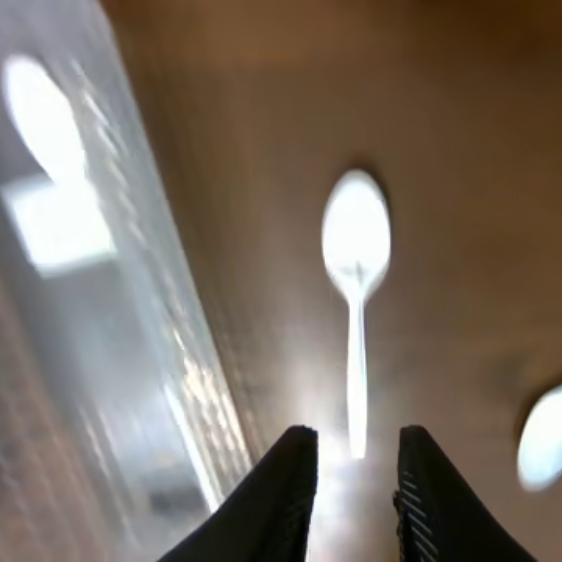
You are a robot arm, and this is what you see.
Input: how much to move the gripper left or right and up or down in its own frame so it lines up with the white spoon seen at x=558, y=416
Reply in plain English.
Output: The in-plane displacement from the gripper axis to the white spoon seen at x=558, y=416 amounts to 12.2cm to the right and 13.1cm down.
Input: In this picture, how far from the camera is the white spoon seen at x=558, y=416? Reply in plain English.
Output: The camera's distance to the white spoon seen at x=558, y=416 comes out to 30.4cm.
